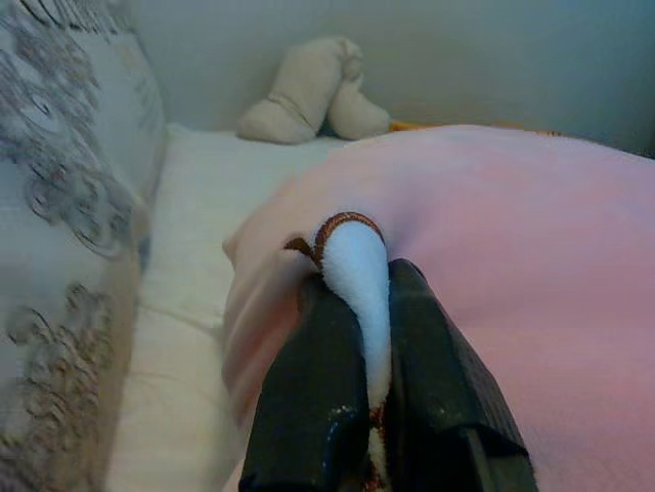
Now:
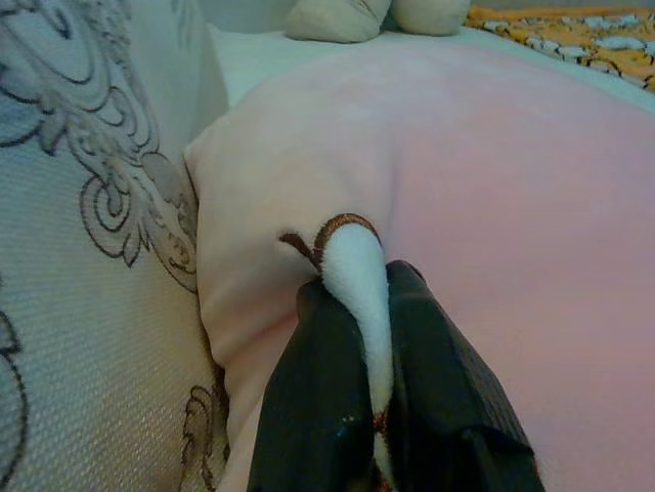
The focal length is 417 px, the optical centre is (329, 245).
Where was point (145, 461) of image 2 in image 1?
out of view
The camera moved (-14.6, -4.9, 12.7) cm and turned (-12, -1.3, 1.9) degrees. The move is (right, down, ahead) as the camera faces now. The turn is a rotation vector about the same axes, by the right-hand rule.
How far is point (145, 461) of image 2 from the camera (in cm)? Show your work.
Same point in image 1: out of view, so can't triangulate
Estimated depth ≈ 10.7 cm
